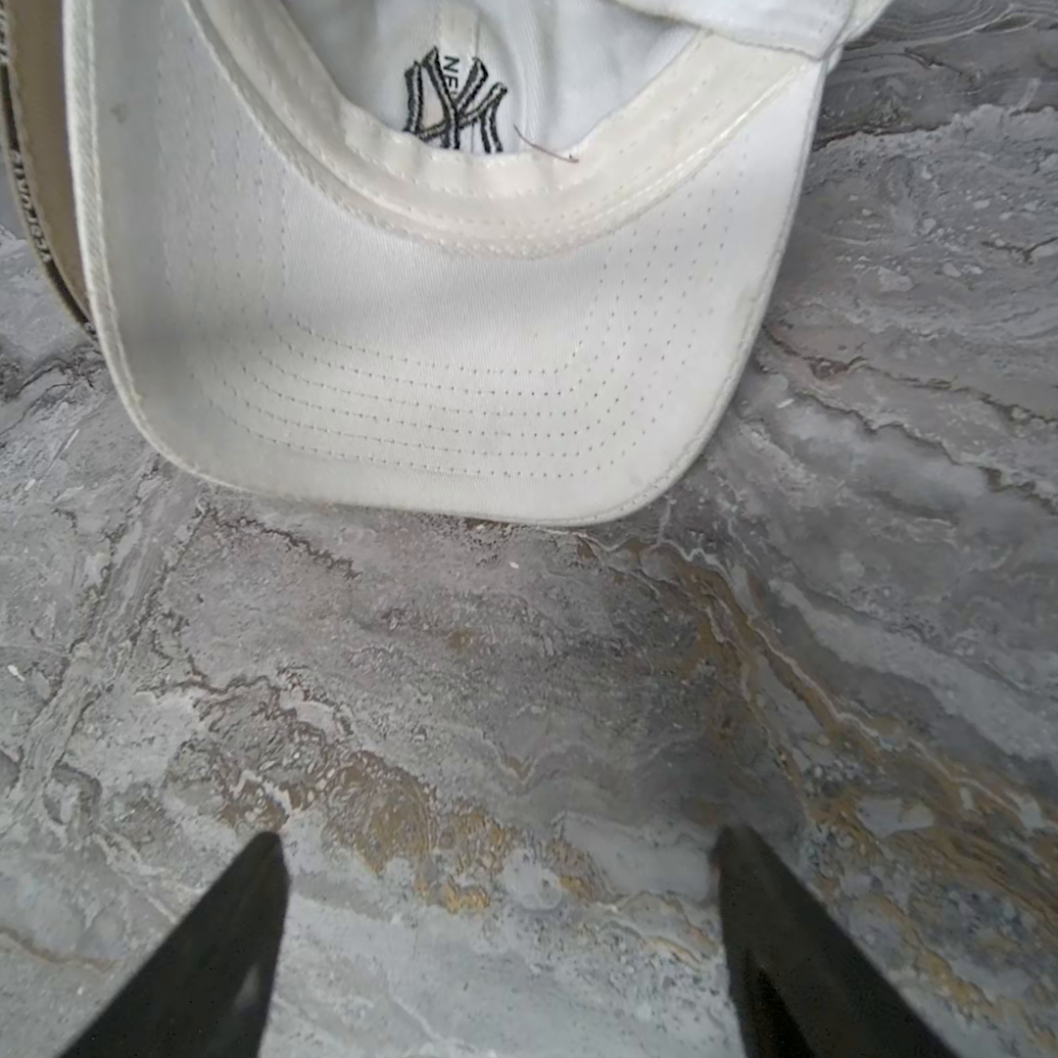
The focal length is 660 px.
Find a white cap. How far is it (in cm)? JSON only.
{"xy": [435, 150], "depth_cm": 19.1}
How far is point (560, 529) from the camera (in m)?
0.215
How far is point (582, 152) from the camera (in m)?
0.195
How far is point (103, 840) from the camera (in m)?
0.225
